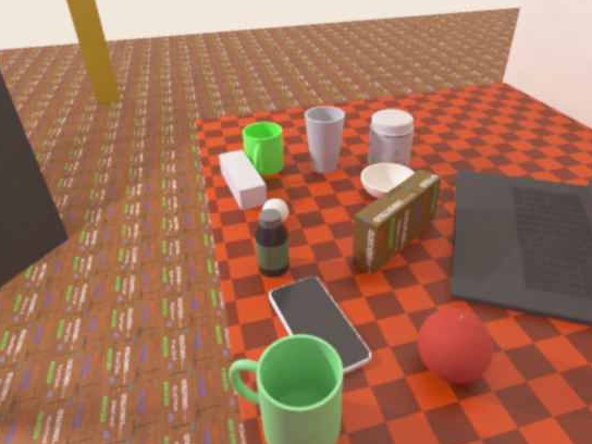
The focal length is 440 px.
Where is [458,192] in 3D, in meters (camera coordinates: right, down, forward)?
(0.292, -0.054, 0.790)

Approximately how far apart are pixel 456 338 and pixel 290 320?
206 millimetres

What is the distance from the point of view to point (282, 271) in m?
0.648

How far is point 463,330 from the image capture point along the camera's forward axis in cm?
47.2

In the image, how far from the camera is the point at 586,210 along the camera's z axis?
734mm

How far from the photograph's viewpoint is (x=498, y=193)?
0.783 m

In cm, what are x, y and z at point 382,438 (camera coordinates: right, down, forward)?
(8.8, 21.8, 46.1)

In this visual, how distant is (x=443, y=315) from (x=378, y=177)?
0.390m

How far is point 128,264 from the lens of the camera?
1767 millimetres

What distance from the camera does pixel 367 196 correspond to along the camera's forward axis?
80.9cm

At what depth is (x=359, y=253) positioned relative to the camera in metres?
0.645

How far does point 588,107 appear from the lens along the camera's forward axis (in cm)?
100.2

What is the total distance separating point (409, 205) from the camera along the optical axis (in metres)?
0.640

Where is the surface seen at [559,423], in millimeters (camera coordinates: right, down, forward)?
(273, 208, 464)
